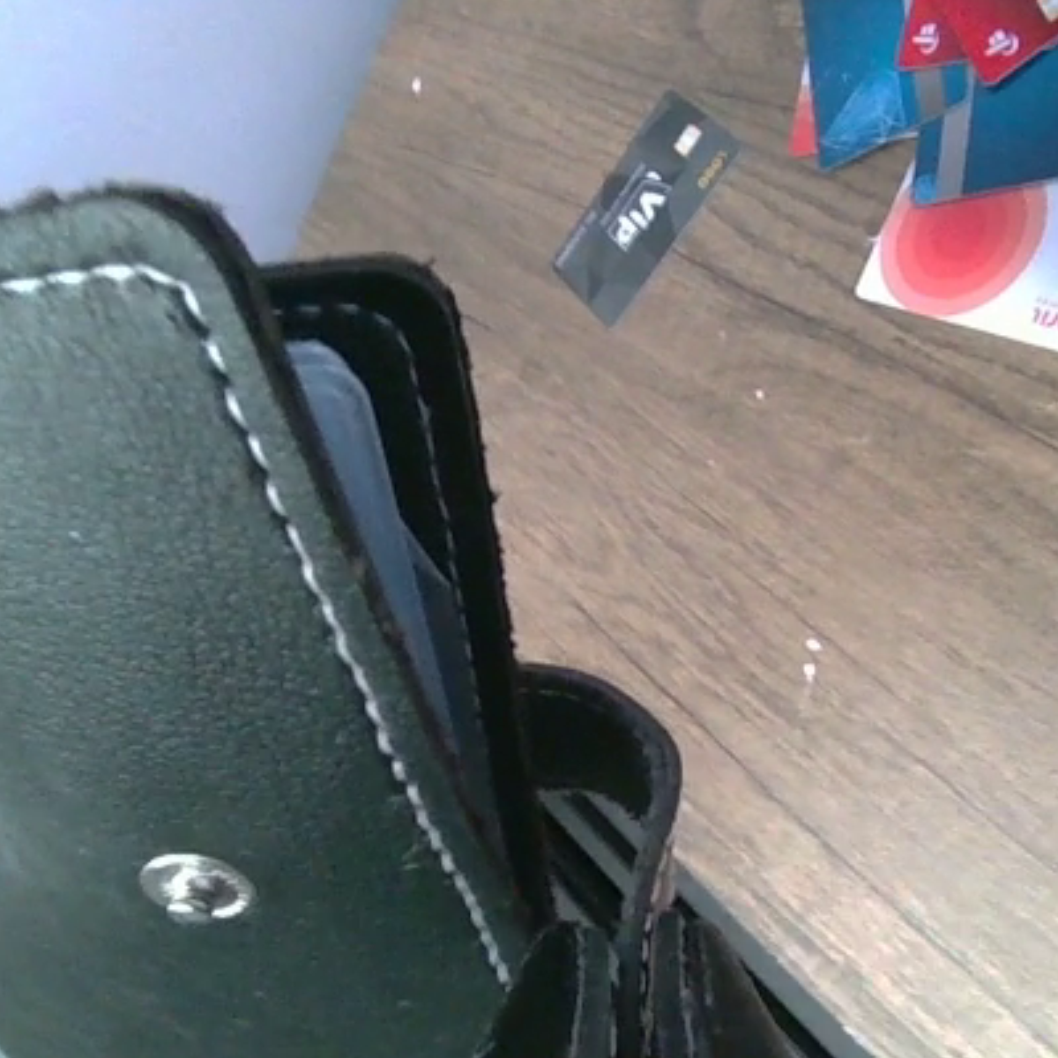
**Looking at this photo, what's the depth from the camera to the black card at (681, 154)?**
40.3 centimeters

